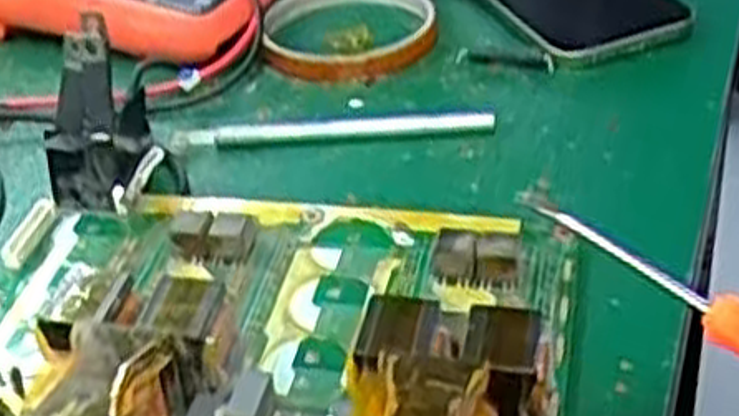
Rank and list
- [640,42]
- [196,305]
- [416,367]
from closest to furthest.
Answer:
[416,367], [196,305], [640,42]

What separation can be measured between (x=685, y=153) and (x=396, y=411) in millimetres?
204

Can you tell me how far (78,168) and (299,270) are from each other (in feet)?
0.315

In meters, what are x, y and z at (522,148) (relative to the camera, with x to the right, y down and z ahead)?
(0.061, -0.024, 0.468)

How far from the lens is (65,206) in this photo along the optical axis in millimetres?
439

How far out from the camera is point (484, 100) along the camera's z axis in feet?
1.595

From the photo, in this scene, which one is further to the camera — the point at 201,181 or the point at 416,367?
the point at 201,181

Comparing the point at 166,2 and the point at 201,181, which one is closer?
the point at 201,181

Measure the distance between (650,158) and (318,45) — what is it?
176 millimetres

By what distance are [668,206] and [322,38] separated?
0.604ft

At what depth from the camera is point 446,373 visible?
0.301 metres

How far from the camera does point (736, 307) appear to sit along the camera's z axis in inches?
10.07

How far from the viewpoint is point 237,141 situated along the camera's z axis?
47.9 cm

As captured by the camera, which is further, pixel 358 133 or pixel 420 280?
pixel 358 133

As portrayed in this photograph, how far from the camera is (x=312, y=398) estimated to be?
34.8 cm

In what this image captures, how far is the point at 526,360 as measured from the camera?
1.053 feet

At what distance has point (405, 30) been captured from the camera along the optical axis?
1.820 ft

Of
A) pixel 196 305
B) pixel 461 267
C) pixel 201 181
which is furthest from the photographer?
pixel 201 181

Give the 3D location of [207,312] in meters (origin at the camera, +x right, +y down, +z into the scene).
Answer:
(-0.046, 0.030, 0.336)

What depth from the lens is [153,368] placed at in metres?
0.316

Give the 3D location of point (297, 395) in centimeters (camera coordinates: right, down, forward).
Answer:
(-2.2, 5.6, 35.2)

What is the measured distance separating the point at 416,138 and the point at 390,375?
18.0cm
